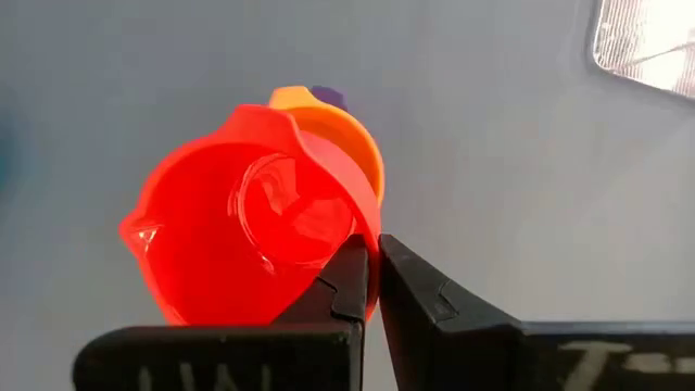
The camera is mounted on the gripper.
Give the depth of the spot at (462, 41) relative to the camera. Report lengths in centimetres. 25.3 centimetres
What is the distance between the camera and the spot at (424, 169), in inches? 9.8 inches
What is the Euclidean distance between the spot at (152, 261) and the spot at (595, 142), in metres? 0.306 metres
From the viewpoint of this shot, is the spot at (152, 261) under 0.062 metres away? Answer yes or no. no
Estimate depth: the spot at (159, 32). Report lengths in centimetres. 21.9 centimetres
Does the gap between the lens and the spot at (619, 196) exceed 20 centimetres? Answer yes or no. yes
